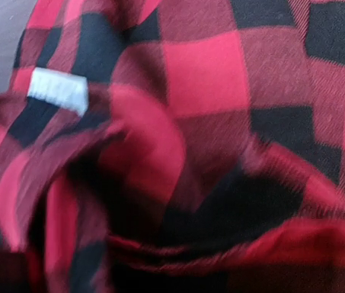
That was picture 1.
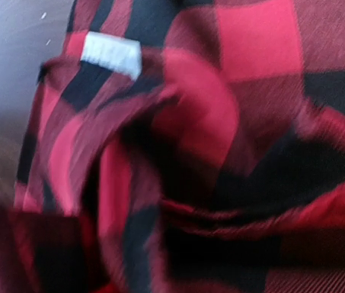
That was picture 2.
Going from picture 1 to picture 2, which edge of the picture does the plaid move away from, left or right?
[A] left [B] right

[A] left

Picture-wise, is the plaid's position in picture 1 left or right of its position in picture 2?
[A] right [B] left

[B] left

